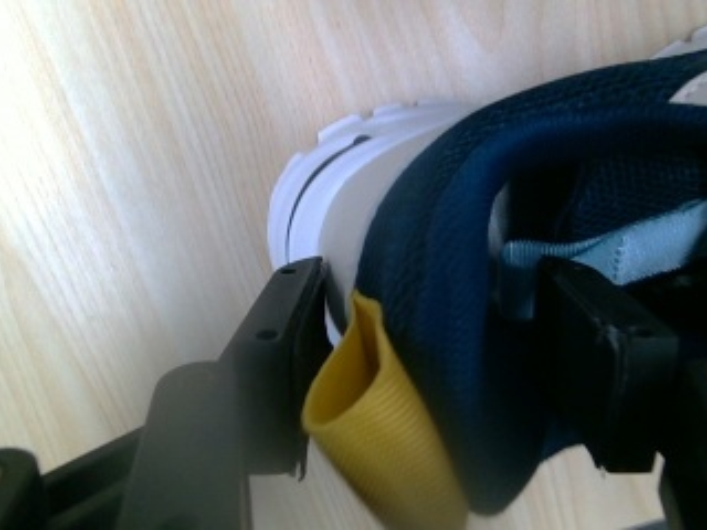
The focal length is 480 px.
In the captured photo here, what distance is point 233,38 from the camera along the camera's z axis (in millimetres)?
148

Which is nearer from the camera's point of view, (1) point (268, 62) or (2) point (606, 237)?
(2) point (606, 237)

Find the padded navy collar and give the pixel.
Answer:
(449,332)

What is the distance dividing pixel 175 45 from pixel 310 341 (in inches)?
4.47

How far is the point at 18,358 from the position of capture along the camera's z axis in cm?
17.5

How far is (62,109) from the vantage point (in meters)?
0.154

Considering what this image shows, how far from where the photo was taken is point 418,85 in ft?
0.489

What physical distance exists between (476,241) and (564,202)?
0.031 m

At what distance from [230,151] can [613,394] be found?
13.0cm

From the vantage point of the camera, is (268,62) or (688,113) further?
(268,62)

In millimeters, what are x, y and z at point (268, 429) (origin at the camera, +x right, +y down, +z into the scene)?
(-13, 25, 73)

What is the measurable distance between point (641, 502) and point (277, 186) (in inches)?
7.29

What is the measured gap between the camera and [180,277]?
0.166 metres

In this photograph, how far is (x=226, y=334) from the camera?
17.1 centimetres

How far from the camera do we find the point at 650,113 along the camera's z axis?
0.257 ft

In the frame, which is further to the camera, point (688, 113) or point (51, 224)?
point (51, 224)

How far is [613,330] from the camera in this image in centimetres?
6.7

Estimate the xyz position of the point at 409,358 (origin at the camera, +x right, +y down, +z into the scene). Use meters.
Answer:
(0.008, 0.013, 0.064)
